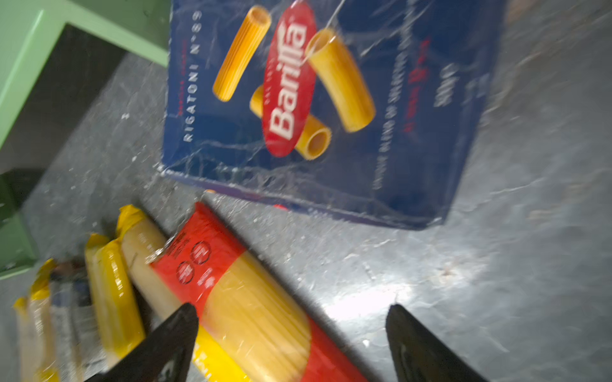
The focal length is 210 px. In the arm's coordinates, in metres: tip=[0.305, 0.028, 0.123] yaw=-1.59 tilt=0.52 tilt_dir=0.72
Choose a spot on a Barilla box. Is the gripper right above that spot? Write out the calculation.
Barilla box: at (326, 98)
Where the gripper would land: (334, 237)
Error right in the image ≈ 0.005 m, after correcting for the viewing angle (in raw pixels, the point is left of the landing spot)
Error up in the image ≈ 0.100 m
Image right, in the arm's axes = (cos(yaw), sin(yaw)) = (cos(-1.59), sin(-1.59)) = (-0.019, -1.000)
Image up, in the arm's axes = (-sin(yaw), cos(yaw)) = (1.000, -0.019)
Move = error right × image right + error up × image up = 0.005 × (-0.019, -1.000) + 0.100 × (1.000, -0.019) = (0.100, -0.007) m
New position = tip + move = (0.305, 0.028) + (0.100, -0.007) = (0.405, 0.021) m
Distance to move = √(0.100² + (-0.007)²) = 0.100 m
Lined up (within 0.02 m)? 0.100 ≥ 0.02, so no
